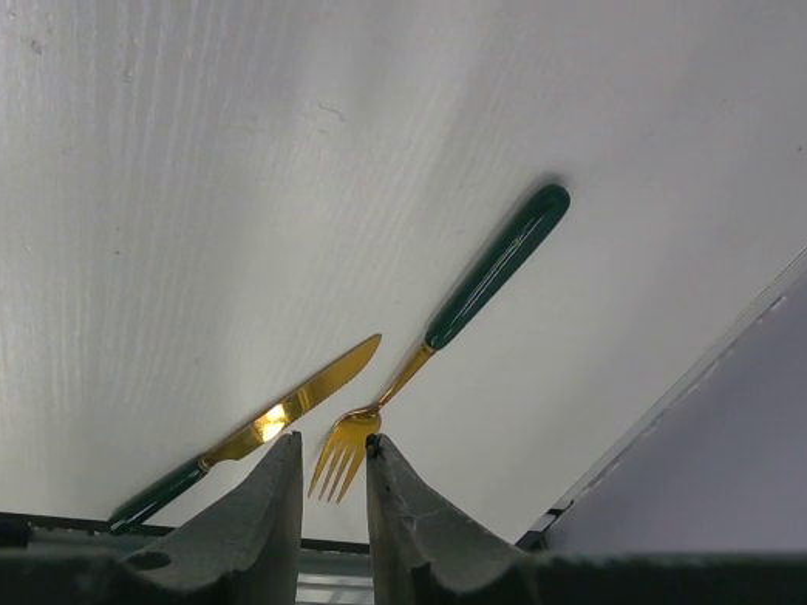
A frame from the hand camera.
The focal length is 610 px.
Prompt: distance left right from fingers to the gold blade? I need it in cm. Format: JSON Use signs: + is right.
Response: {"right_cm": 0.1}

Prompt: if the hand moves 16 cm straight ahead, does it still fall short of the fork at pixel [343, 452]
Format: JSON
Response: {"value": false}

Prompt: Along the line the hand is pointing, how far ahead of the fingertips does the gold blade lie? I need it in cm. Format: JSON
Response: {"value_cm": 9.4}

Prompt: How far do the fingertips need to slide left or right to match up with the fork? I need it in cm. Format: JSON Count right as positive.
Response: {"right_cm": 0.3}

